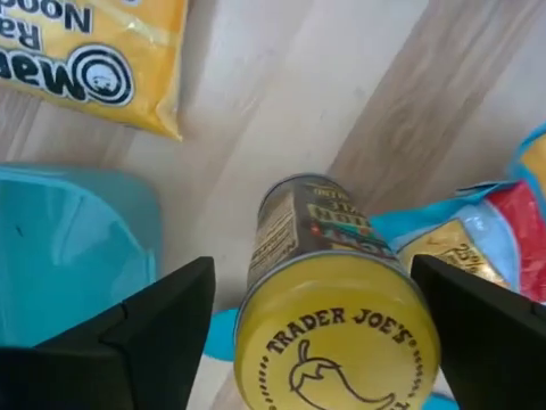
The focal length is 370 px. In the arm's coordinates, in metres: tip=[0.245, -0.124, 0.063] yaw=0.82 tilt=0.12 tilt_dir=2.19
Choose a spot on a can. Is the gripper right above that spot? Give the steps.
Can: at (337, 343)
Spot straight below the gripper: (319, 272)
Offset right in the image ≈ 0.000 m
Offset up in the image ≈ -0.001 m
Image right, in the arm's axes = (cos(yaw), sin(yaw)) = (cos(0.82), sin(0.82)) = (0.682, 0.731)
Image up, in the arm's axes = (-sin(yaw), cos(yaw)) = (-0.731, 0.682)
Move = offset right × image right + offset up × image up = 0.000 × (0.682, 0.731) + (-0.001) × (-0.731, 0.682) = (0.001, -0.001) m
Target = tip + move = (0.245, -0.124) + (0.001, -0.001) = (0.246, -0.125) m
Distance to move = √(0.001² + (-0.001)²) = 0.001 m
Lined up (within 0.02 m)? 0.001 < 0.02, so yes
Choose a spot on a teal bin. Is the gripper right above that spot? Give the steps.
Teal bin: at (41, 237)
Spot straight below the gripper: (319, 272)
Offset right in the image ≈ -0.129 m
Offset up in the image ≈ -0.011 m (measured in the arm's xy plane; from this camera angle, the point appears above the landing spot)
Image right, in the arm's axes = (cos(yaw), sin(yaw)) = (cos(0.82), sin(0.82)) = (0.682, 0.731)
Image up, in the arm's axes = (-sin(yaw), cos(yaw)) = (-0.731, 0.682)
Move = offset right × image right + offset up × image up = -0.129 × (0.682, 0.731) + (-0.011) × (-0.731, 0.682) = (-0.080, -0.102) m
Target = tip + move = (0.245, -0.124) + (-0.080, -0.102) = (0.165, -0.226) m
Distance to move = √((-0.080)² + (-0.102)²) = 0.130 m
Lined up (within 0.02 m)? 0.130 ≥ 0.02, so no
